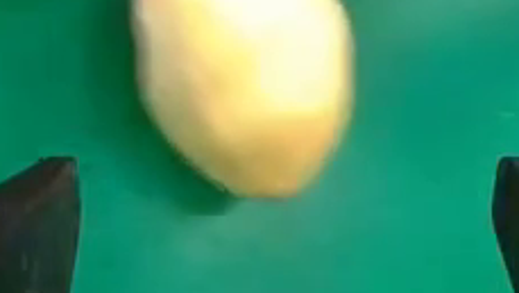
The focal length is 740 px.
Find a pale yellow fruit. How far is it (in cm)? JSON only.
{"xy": [241, 26], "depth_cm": 18.8}
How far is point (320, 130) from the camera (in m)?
0.192
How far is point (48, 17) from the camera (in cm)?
22.7
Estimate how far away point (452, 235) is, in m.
0.247
